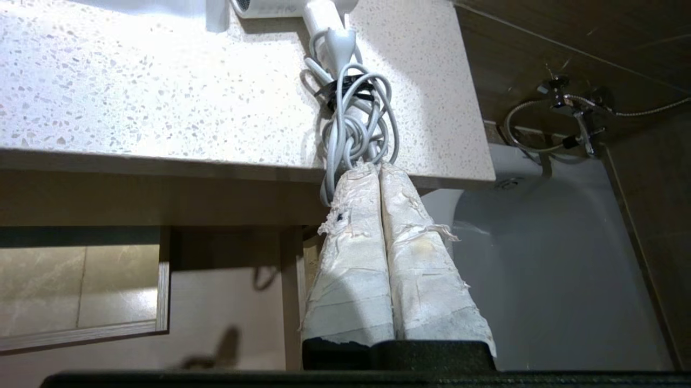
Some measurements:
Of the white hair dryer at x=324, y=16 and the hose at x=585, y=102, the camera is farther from the hose.
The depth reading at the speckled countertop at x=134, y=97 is 27.5 centimeters.
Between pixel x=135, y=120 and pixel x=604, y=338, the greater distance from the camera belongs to pixel x=604, y=338.
